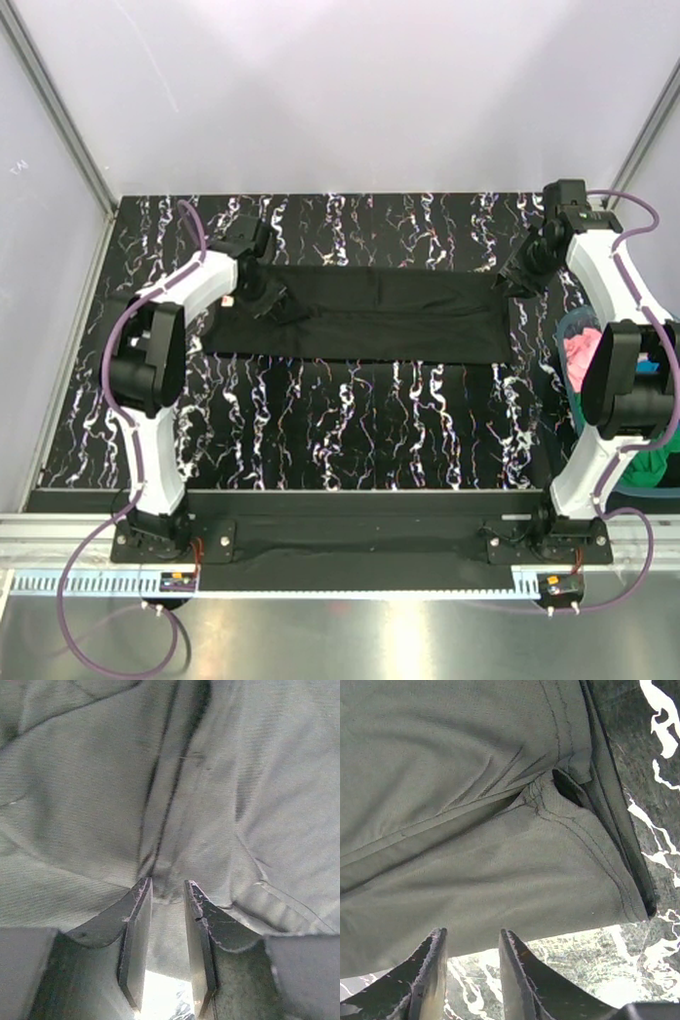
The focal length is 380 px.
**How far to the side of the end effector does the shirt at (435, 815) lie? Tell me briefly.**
Approximately 2.7 cm to the left.

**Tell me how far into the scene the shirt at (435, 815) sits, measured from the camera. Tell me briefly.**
Close to 27.4 cm.

